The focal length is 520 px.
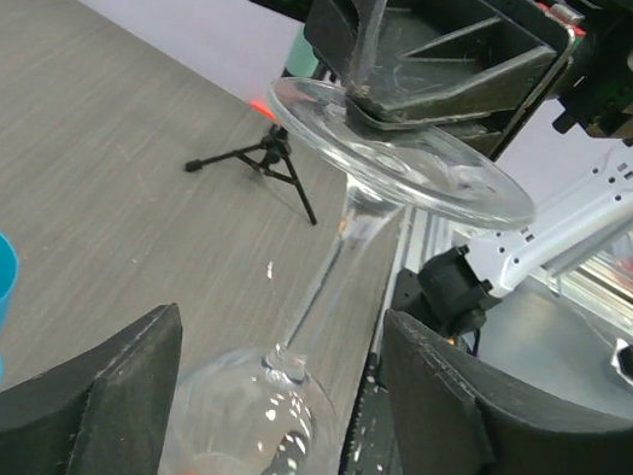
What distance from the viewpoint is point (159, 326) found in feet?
0.394

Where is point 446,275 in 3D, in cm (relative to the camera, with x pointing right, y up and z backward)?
(14.4, -4.3, -58.8)

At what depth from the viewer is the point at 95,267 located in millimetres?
537

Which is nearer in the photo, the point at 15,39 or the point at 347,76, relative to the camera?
the point at 347,76

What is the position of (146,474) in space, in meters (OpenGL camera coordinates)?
(-0.035, -0.049, -0.105)

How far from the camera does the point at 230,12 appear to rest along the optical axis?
2.573 ft

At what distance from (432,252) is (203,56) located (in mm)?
481

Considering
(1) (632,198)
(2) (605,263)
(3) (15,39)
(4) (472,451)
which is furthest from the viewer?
(2) (605,263)

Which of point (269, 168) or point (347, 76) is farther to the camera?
point (269, 168)

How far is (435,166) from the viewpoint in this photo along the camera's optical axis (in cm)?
12.9

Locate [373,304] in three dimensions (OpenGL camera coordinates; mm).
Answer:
(73, -88, -686)

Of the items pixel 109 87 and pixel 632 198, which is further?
pixel 109 87

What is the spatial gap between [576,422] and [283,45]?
2.627 ft

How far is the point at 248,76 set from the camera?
84.3 cm

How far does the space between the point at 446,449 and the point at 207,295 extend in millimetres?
518

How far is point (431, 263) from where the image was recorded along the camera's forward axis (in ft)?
1.989

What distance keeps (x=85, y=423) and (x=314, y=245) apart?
63.4 cm

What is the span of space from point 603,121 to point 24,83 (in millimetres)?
648

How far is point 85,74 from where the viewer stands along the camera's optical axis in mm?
708

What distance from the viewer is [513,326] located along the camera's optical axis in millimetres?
800

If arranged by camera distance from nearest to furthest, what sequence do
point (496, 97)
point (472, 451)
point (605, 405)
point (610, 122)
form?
1. point (472, 451)
2. point (496, 97)
3. point (610, 122)
4. point (605, 405)

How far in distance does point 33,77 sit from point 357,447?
23.84 inches

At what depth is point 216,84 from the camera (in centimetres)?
85.6
